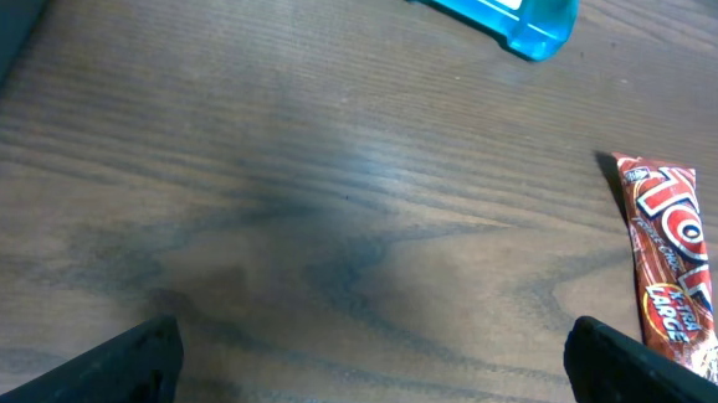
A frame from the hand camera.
Would you say point (27, 335) or point (498, 316) is farther from the camera? Answer: Point (498, 316)
At what distance from the camera does point (655, 357) appear? Measure in cm. Answer: 7 cm
Next, the distance between point (138, 196) and point (498, 316). Measure in cm. Answer: 18 cm
Compute the depth of point (138, 196) in camera coordinates. Measure in cm. Answer: 18 cm
